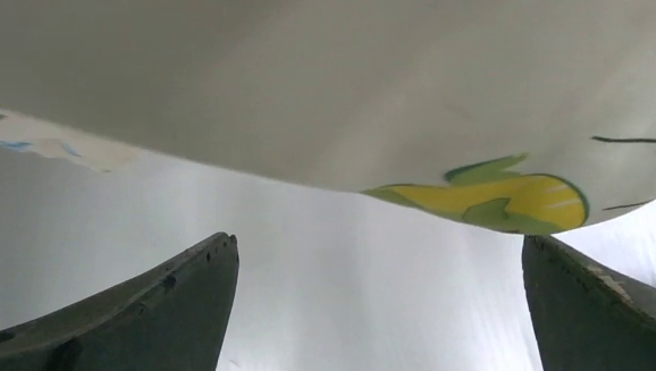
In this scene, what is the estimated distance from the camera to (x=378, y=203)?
0.248 metres

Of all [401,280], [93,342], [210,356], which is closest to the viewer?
[93,342]

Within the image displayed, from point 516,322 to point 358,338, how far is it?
0.263ft

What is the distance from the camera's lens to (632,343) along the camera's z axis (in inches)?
3.08

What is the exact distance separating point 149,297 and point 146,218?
0.517 feet

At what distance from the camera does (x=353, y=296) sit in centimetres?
24.1

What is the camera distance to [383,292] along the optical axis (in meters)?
0.241

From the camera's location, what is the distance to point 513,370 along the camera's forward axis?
23.4cm

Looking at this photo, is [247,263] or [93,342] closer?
[93,342]

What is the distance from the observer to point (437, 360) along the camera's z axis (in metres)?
0.236

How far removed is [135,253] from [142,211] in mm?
20

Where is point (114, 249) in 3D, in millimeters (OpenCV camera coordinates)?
(-100, 30, 245)

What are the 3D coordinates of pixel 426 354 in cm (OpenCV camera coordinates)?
(4.8, 8.2, 23.6)

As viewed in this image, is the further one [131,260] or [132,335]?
[131,260]

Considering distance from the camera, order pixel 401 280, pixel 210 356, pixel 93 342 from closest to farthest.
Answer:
1. pixel 93 342
2. pixel 210 356
3. pixel 401 280

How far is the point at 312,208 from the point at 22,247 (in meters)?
0.136

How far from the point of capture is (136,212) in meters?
0.248

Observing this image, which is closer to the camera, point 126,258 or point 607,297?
point 607,297

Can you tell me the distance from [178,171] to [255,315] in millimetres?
80

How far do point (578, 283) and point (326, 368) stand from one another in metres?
0.160

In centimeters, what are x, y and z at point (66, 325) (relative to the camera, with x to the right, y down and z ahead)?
(-4.3, 2.3, 8.6)

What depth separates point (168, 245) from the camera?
246 mm

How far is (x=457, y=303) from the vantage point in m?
0.240
